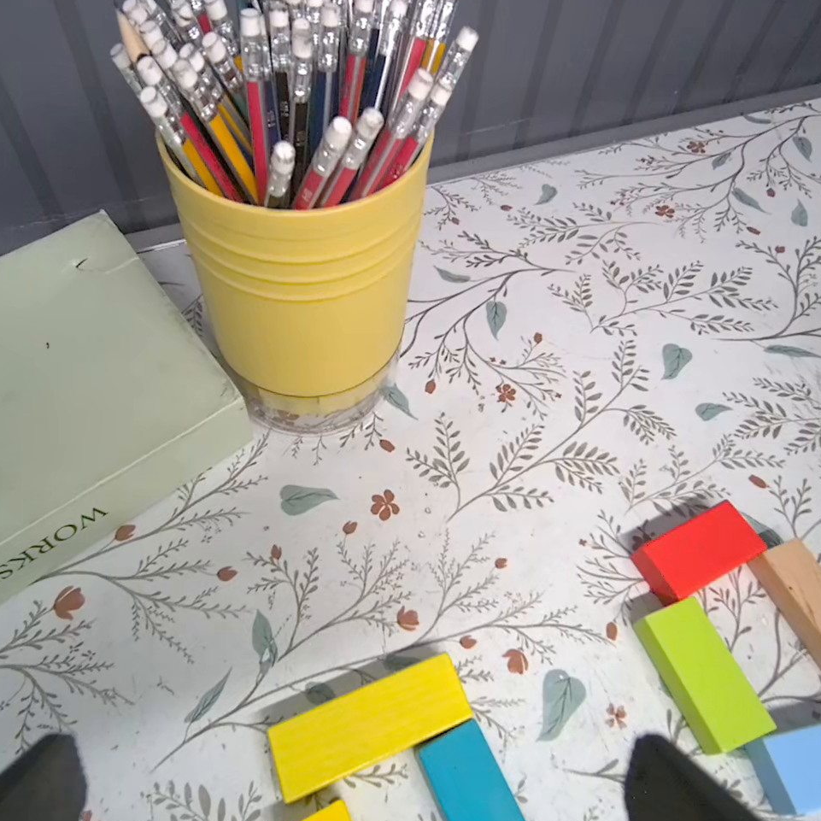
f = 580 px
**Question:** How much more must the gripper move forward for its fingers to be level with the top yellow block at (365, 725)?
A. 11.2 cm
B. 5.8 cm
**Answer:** A

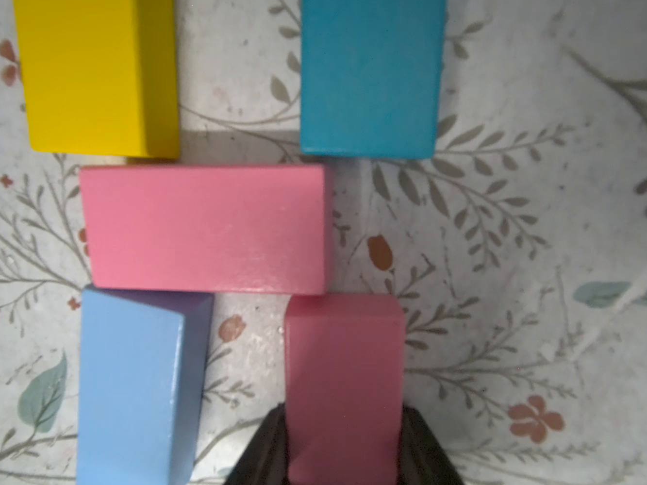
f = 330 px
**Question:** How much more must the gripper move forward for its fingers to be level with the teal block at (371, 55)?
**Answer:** 1.4 cm.

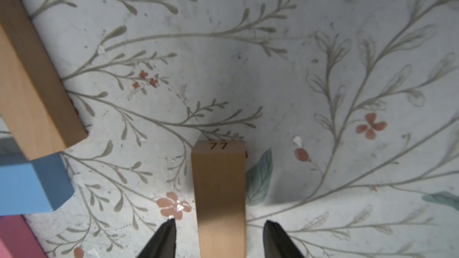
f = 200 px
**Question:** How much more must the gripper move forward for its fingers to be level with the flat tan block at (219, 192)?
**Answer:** 0.6 cm.

